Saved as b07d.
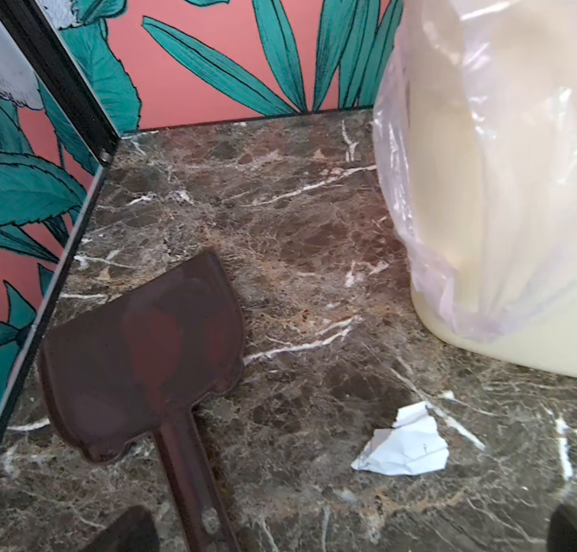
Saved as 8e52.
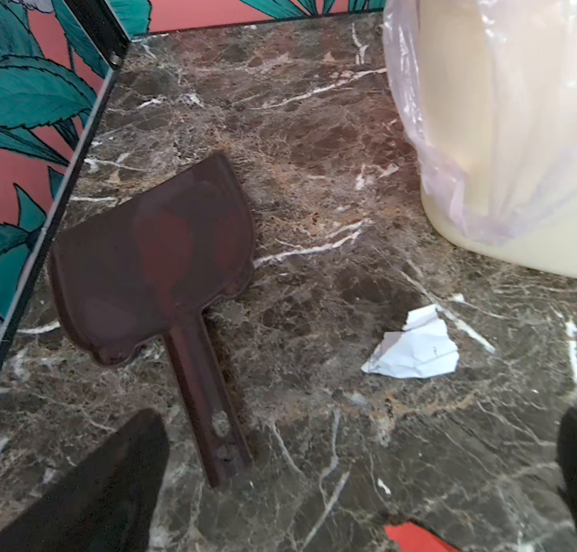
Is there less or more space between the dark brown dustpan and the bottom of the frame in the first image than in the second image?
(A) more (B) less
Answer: (B) less
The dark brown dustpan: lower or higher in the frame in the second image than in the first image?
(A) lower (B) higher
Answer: (B) higher
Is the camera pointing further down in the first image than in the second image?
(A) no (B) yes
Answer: (A) no
